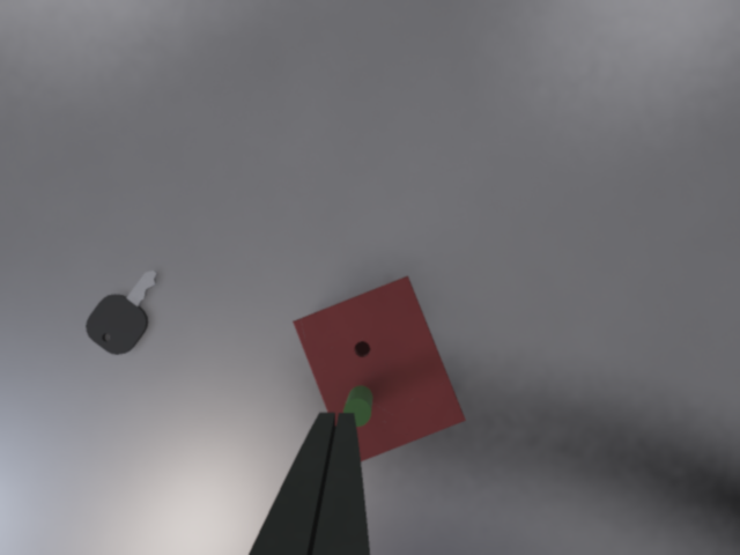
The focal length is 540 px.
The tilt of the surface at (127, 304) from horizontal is 4°.
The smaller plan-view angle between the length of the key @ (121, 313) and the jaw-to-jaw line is 55°.
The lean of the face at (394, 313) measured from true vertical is 90°.
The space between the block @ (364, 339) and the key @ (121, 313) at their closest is 77 mm.
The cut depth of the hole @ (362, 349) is 10 mm.
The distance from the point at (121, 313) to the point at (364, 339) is 128 mm.
